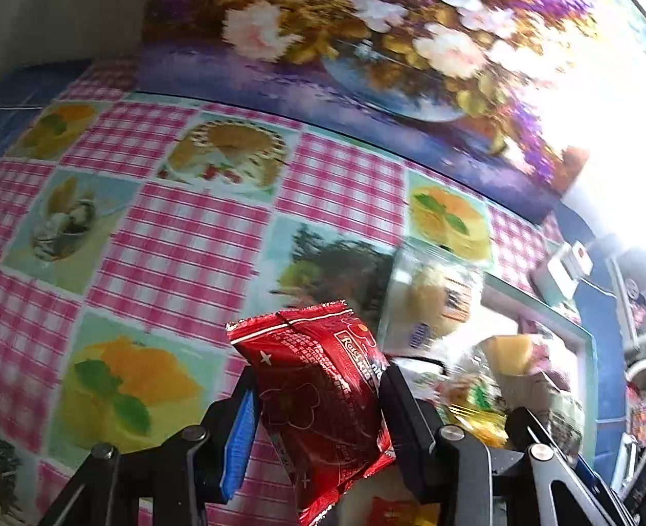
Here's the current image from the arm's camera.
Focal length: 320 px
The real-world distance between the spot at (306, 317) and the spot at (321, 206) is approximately 18 cm.
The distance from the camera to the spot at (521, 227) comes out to 37 cm.
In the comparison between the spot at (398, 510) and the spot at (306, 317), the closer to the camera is the spot at (306, 317).
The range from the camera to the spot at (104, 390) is 16 cm.
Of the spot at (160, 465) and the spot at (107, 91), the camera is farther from the spot at (107, 91).
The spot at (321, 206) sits 29 cm from the camera.
